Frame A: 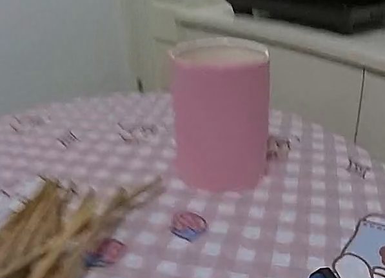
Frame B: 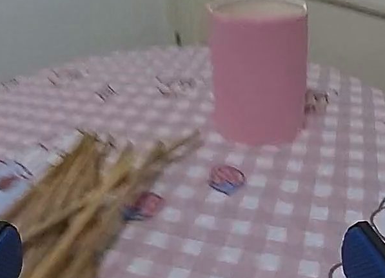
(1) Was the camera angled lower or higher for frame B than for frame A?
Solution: Lower
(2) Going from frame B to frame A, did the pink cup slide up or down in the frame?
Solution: Down
